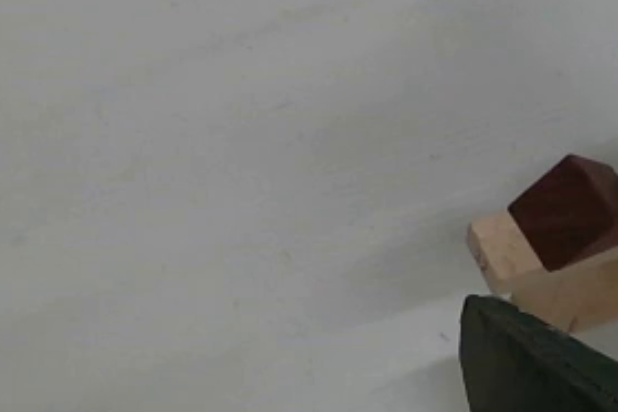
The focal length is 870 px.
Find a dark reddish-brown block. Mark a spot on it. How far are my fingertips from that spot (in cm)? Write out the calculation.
Where the fingertips would meet: pixel (196, 315), depth ≈ 14.9 cm
Dark reddish-brown block: pixel (574, 213), depth ≈ 28.7 cm
Forward = object depth - fingertip depth = 28.7 - 14.9 = 13.8 cm
Right of the fingertips ≈ 12.0 cm
Down from the fingertips ≈ -1.9 cm
Total distance = √(forward² + right² + down²) = √(13.8² + 12.0² + (-1.9)²) = 18.4 cm
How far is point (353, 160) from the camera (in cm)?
42.6
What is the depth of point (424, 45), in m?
0.457
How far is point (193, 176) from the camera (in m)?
0.434
